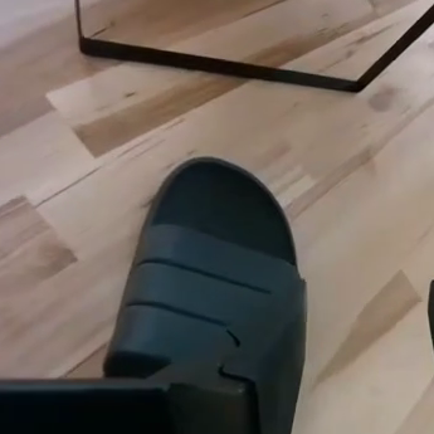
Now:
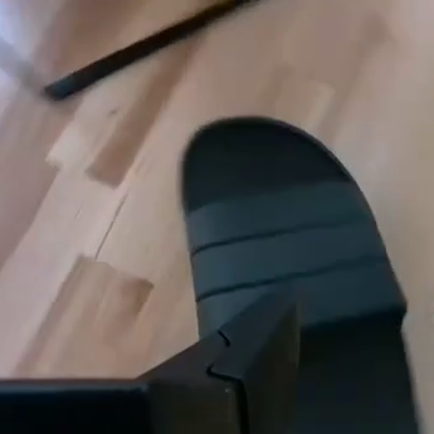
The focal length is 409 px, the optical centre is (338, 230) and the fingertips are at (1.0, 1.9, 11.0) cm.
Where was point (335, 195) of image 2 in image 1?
[279, 271]
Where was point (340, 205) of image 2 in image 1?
[279, 281]
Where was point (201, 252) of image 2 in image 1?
[154, 263]
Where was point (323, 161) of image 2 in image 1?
[282, 237]
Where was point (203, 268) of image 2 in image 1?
[152, 278]
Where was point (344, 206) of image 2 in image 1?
[282, 284]
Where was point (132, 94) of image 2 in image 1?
[155, 91]
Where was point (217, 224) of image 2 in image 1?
[177, 246]
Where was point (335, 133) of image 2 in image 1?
[297, 218]
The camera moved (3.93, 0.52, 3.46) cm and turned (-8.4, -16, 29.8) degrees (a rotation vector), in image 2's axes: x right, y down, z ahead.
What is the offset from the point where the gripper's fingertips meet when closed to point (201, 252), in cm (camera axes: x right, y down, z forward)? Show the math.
Match in image 1: (154, 263)
Lens distortion: small
Corrected for the turn = (154, 263) rotated by (8.4, 16, -29.8) degrees = (298, 257)
Shift in x = 298 - 201 = 97 px
Pixels from centre = 298 - 338 = -40 px
Depth = (focal length × move right - pixels from centre × move ahead) / shift = (409 × 3.93 - (-40) × 3.46) / 97 = (1607.37 - (-138.4)) / 97 = 1745.77 / 97 = 18.0 cm
Right of the camera = (x - centre x) × depth / focal length = (201 - 338) × 18.0 / 409 = -6.0 cm
Down from the camera = (y - centre y) × depth / focal length = (252 - 230) × 18.0 / 409 = 1.0 cm
From the fingertips = (right, down, depth) - fingertips = (-6.0, 1.0, 18.0) - (1.0, 1.9, 11.0) = (-7.0, -0.9, 7.0) cm
Between the fingers? no
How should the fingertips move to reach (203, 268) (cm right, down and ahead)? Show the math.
Match in image 1: (152, 278)
Lens distortion: small
Corrected for the turn = (152, 278) rotated by (8.4, 16, -29.8) degrees = (303, 269)
Shift in x = 303 - 203 = 100 px
Pixels from centre = 303 - 338 = -35 px
Depth = (focal length × move right - pixels from centre × move ahead) / shift = (409 × 3.93 - (-35) × 3.46) / 100 = (1607.37 - (-121.1)) / 100 = 1728.47 / 100 = 17.3 cm
Right of the camera = (x - centre x) × depth / focal length = (203 - 338) × 17.3 / 409 = -5.7 cm
Down from the camera = (y - centre y) × depth / focal length = (268 - 230) × 17.3 / 409 = 1.6 cm
From the fingertips = (right, down, depth) - fingertips = (-5.7, 1.6, 17.3) - (1.0, 1.9, 11.0) = (-6.7, -0.3, 6.3) cm
Between the fingers? no
